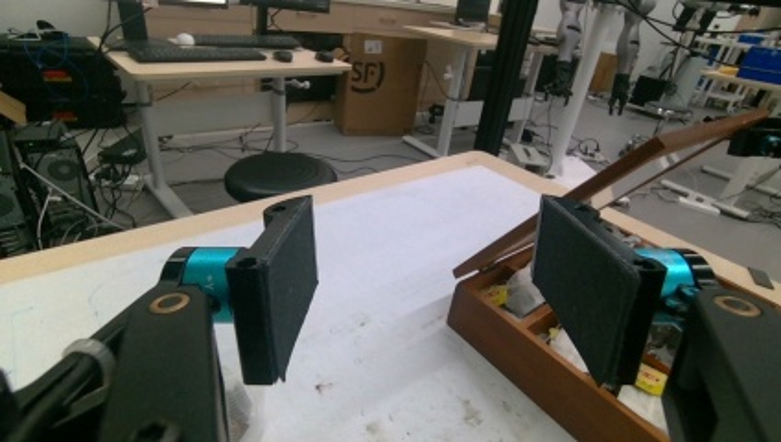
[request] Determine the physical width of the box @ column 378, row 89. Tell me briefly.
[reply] Best guess: 0.53m.
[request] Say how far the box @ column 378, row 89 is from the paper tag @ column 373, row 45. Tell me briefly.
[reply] approx 0.27m
